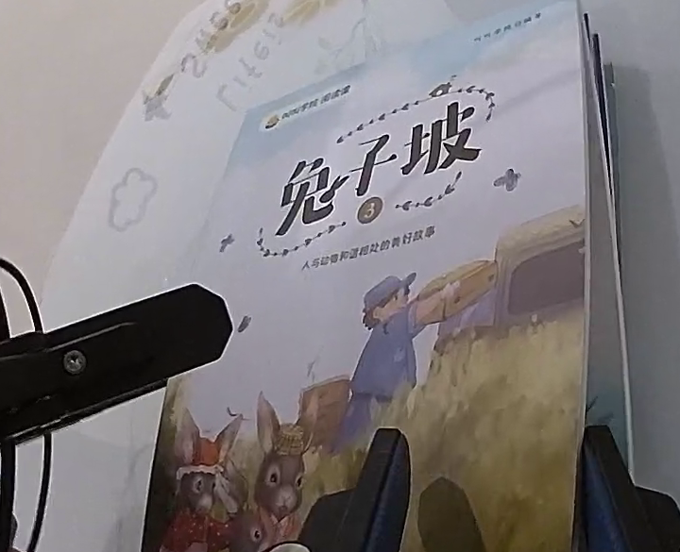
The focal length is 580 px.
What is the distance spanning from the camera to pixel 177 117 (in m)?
0.440

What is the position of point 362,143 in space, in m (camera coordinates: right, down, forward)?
(0.007, -0.046, 0.198)

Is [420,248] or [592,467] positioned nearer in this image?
[592,467]

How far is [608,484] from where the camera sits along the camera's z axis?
0.283 ft

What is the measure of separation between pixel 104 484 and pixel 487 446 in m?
0.245

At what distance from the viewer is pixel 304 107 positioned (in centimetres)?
23.9

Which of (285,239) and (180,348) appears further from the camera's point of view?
(285,239)

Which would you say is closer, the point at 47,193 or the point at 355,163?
the point at 355,163

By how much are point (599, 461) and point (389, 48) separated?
0.251 meters

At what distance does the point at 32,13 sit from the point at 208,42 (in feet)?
3.459

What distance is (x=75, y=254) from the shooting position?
46.3 cm

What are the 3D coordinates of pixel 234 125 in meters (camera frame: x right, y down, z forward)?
(-0.070, -0.095, 0.361)

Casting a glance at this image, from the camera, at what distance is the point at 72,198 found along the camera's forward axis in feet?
4.207

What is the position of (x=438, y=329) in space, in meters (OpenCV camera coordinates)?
(0.024, 0.013, 0.139)

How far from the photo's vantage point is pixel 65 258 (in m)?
0.475

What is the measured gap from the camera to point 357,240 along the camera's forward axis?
0.174 metres

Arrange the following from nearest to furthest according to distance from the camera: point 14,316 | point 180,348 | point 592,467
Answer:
point 592,467
point 180,348
point 14,316

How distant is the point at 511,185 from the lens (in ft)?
0.477

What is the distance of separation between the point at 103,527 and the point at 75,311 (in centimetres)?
18.5

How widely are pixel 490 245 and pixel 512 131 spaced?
0.038 m

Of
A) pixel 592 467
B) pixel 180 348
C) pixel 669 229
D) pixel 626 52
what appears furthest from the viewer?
pixel 626 52

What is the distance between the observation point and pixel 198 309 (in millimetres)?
128

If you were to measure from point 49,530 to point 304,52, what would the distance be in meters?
0.337
